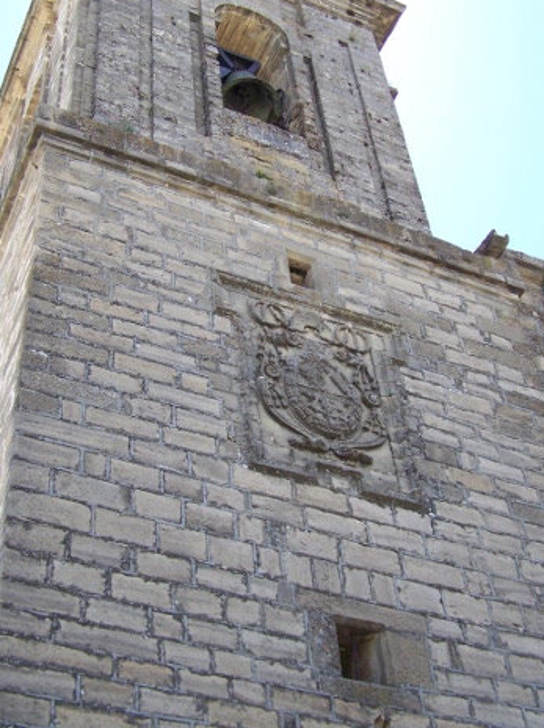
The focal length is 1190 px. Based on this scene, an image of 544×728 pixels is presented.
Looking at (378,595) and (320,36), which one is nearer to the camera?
(378,595)

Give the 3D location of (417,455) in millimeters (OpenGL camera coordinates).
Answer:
(936, -588, -7644)

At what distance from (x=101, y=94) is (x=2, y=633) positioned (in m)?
5.23

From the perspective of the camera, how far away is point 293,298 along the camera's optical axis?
323 inches

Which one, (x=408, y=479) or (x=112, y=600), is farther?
(x=408, y=479)

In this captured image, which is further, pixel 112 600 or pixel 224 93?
pixel 224 93

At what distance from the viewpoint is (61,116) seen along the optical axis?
8435mm

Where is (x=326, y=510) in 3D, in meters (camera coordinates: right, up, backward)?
(0.32, -0.85, -6.94)

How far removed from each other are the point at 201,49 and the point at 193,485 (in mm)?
5478

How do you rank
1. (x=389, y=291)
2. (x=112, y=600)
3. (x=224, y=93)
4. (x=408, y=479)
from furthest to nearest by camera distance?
(x=224, y=93) > (x=389, y=291) > (x=408, y=479) > (x=112, y=600)

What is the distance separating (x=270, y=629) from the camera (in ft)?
20.2

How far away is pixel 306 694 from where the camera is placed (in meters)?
6.00

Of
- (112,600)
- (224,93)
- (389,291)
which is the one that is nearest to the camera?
(112,600)

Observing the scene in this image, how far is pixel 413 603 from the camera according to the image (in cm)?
676

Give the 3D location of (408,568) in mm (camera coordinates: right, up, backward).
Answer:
(792, -1188, -6928)

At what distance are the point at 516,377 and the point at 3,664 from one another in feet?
15.7

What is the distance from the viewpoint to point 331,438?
24.3ft

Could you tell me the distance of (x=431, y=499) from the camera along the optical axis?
742 centimetres

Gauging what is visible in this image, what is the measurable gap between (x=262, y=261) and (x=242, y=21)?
4.46m

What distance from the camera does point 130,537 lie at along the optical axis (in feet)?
20.1

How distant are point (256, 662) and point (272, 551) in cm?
72

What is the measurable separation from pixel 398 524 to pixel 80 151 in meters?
3.44

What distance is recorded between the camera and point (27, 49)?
1263 centimetres
